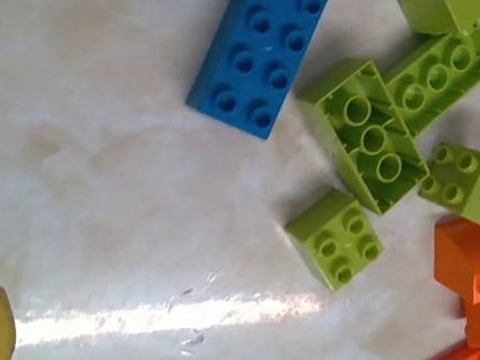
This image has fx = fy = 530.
With columns numbered from the right edge, is the column shift that would bring the lime brick near column 338, row 240 to the centre positive or negative?
A) negative B) positive
B)

If a pointer landed on the green brick near column 350, row 110 when it was meant for the blue brick near column 267, row 30, which direction would correct it, left or right?
A) right B) left
B)

Camera's view: is leftward or rightward the way to push the blue brick near column 267, row 30 so it ends up touching the green brick near column 350, row 110?
A) rightward B) leftward
A)

